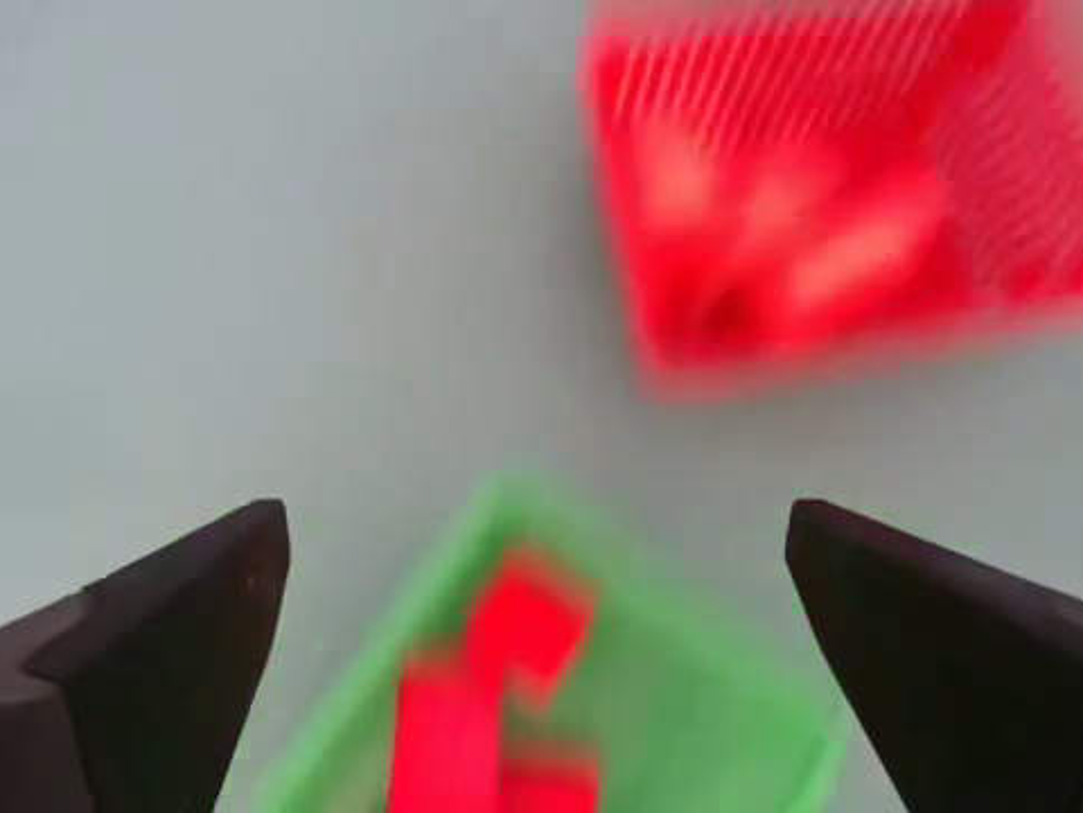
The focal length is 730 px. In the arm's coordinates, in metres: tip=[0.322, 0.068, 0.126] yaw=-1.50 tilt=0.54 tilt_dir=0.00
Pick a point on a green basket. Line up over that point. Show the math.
Green basket: at (716, 735)
Spot straight below the gripper: (491, 547)
Gap right in the picture: about 0.071 m
Gap up in the picture: about -0.059 m
Picture right, in the arm's axes = (cos(yaw), sin(yaw)) = (cos(-1.50), sin(-1.50)) = (0.071, -0.997)
Picture up, in the arm's axes = (-sin(yaw), cos(yaw)) = (0.997, 0.071)
Move = gap right * picture right + gap up * picture up = 0.071 * (0.071, -0.997) + (-0.059) * (0.997, 0.071) = (-0.054, -0.075) m
Target = tip + move = (0.322, 0.068) + (-0.054, -0.075) = (0.268, -0.007) m
Distance to move = sqrt((-0.054)^2 + (-0.075)^2) = 0.092 m
Lined up already (within 0.02 m)? 0.092 >= 0.02, so no
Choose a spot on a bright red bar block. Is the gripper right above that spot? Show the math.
Bright red bar block: at (529, 622)
Spot straight below the gripper: (491, 547)
Gap right in the picture: about 0.010 m
Gap up in the picture: about -0.021 m
Picture right, in the arm's axes = (cos(yaw), sin(yaw)) = (cos(-1.50), sin(-1.50)) = (0.071, -0.997)
Picture up, in the arm's axes = (-sin(yaw), cos(yaw)) = (0.997, 0.071)
Move = gap right * picture right + gap up * picture up = 0.010 * (0.071, -0.997) + (-0.021) * (0.997, 0.071) = (-0.020, -0.011) m
Target = tip + move = (0.322, 0.068) + (-0.020, -0.011) = (0.302, 0.057) m
Distance to move = sqrt((-0.020)^2 + (-0.011)^2) = 0.023 m
Lined up (within 0.02 m)? 0.023 >= 0.02, so no
